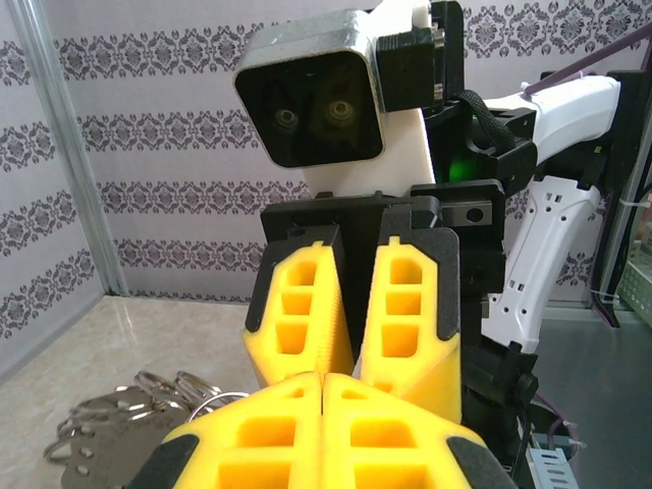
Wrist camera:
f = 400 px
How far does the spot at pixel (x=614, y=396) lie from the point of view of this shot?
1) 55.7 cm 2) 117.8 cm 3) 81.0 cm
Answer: 1) 55.7 cm
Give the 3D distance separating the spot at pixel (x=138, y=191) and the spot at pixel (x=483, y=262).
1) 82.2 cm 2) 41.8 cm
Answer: 1) 82.2 cm
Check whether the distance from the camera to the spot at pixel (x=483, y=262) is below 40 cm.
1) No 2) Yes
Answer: 2) Yes
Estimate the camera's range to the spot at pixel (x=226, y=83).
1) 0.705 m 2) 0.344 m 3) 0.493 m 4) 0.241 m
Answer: 1) 0.705 m
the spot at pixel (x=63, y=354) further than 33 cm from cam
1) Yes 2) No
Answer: 1) Yes
